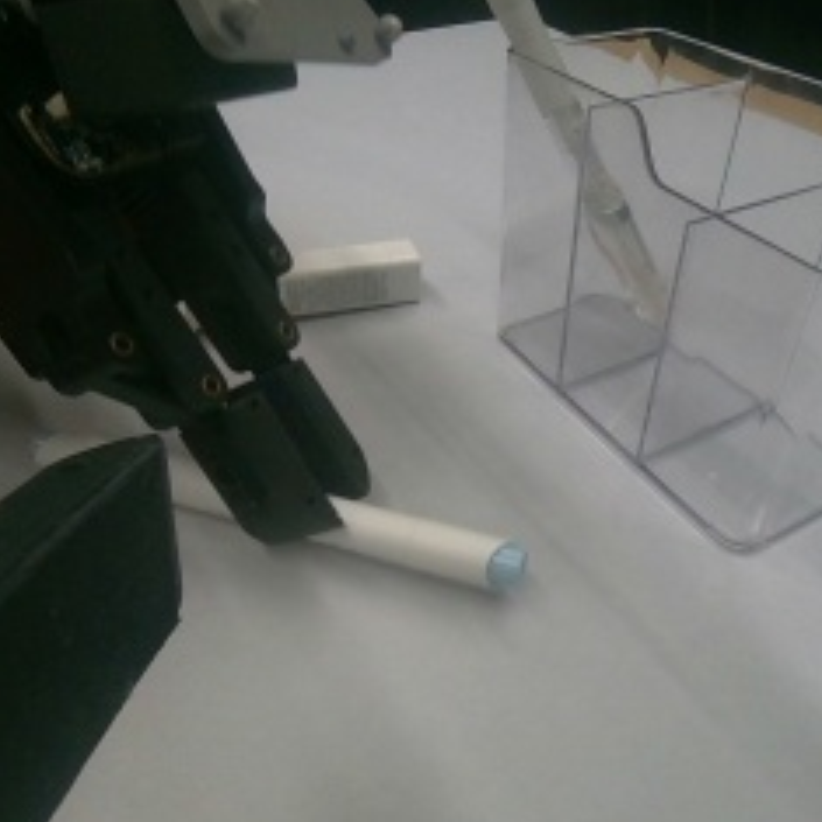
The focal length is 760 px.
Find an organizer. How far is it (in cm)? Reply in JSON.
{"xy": [785, 253], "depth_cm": 15.8}
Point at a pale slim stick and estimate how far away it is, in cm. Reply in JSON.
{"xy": [466, 557], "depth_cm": 19.0}
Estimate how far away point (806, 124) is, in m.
0.21
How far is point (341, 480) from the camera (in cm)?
20.2
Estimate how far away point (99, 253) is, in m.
0.15
